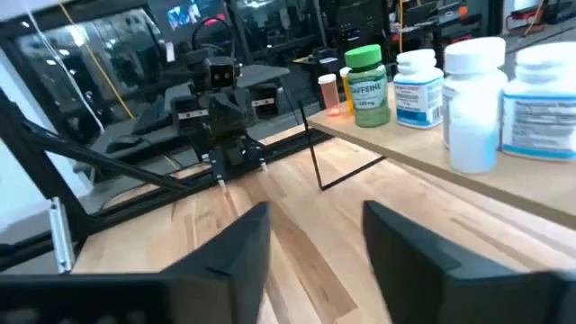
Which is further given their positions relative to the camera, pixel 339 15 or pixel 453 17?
pixel 453 17

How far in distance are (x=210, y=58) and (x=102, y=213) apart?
435 mm

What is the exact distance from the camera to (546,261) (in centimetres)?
30.5

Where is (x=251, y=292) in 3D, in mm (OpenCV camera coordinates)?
(-11, 33, 74)

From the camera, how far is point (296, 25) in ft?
11.421

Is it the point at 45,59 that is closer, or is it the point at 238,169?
the point at 238,169

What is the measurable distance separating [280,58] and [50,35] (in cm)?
242.6

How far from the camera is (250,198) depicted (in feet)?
1.906

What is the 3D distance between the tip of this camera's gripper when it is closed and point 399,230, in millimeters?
36

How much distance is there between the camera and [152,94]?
3423 mm

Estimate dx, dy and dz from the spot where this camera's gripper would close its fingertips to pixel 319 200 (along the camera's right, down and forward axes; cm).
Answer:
(3.5, 4.9, 40.7)

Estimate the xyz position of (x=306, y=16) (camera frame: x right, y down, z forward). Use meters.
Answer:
(0.145, -1.742, 3.478)

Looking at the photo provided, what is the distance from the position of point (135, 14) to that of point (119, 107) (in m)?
1.042

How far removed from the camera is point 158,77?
339.8 cm

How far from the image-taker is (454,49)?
0.243 metres

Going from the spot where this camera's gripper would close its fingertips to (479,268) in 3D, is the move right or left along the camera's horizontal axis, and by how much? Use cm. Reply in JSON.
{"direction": "right", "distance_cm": 2.7}

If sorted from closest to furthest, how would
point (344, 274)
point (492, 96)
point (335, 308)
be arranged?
point (492, 96) → point (335, 308) → point (344, 274)

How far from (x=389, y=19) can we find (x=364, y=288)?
2388mm

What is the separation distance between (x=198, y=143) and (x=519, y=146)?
91.8 centimetres

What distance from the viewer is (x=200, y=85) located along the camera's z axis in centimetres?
49.6

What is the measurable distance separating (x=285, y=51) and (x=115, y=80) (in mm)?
1987

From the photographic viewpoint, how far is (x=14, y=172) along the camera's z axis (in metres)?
2.819

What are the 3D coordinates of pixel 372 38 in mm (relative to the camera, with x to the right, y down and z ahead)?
(600, -955, 2240)

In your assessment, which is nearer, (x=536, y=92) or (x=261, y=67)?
(x=536, y=92)

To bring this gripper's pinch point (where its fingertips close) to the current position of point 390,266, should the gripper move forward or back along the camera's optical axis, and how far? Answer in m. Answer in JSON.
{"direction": "back", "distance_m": 0.027}

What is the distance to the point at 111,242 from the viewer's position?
56.8cm

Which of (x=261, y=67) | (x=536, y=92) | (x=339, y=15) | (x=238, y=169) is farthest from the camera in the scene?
(x=339, y=15)
